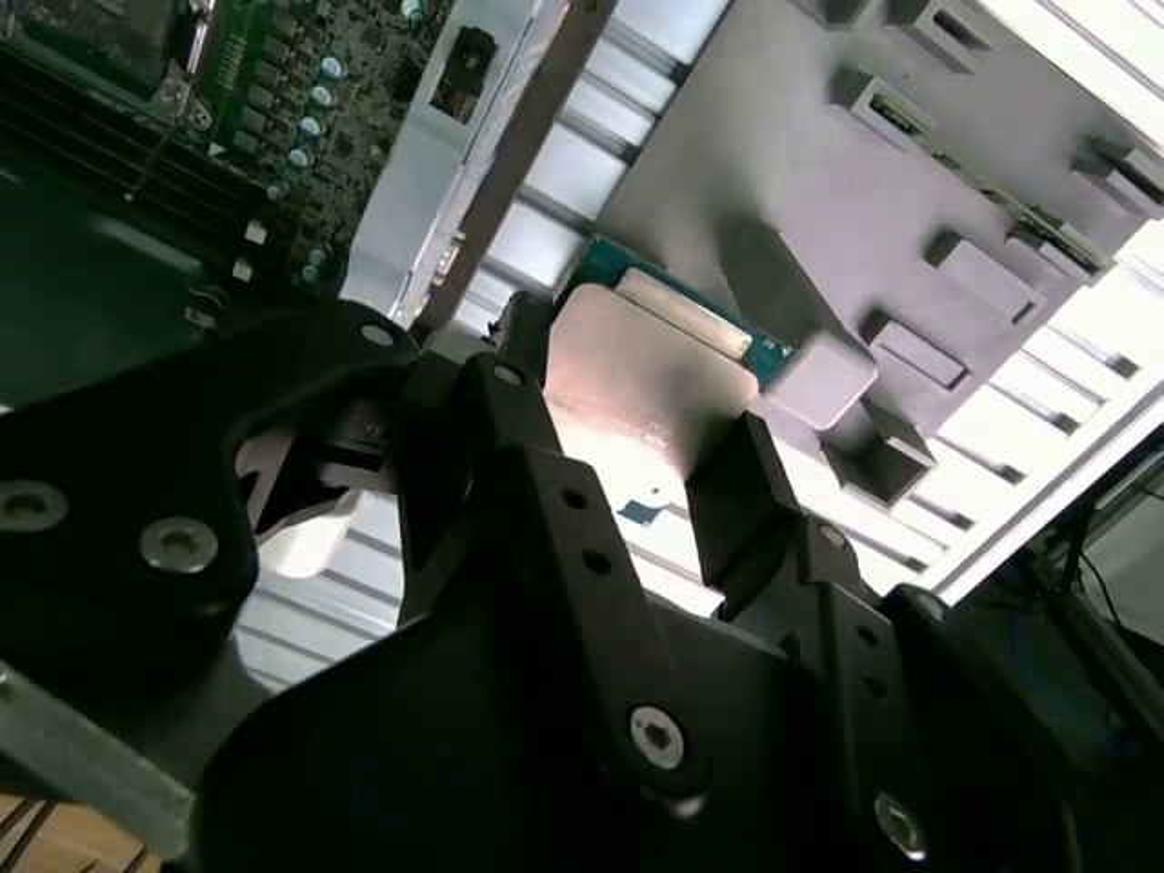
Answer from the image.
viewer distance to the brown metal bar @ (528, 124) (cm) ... 31
